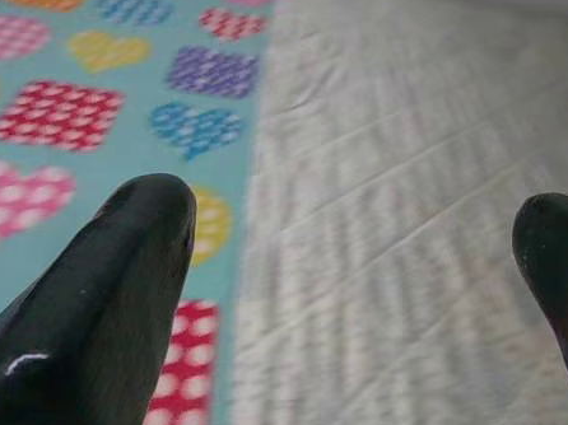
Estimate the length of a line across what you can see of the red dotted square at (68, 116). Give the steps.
Physical size ≈ 13.5 cm
Endpoints: (6, 108), (112, 123)
Size in pixels = sqrt((112 - 6)^2 + (123 - 108)^2) = 107 px
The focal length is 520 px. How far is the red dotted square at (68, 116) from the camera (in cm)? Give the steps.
Depth = focal length * physical size / size in pixels = 520 * 13.5 / 107 = 65.6 cm
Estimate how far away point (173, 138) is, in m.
0.696
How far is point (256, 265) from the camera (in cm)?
55.7
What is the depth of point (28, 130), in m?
0.651
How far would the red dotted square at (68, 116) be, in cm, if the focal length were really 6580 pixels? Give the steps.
Depth = focal length * physical size / size in pixels = 6580 * 13.5 / 107 = 830.2 cm
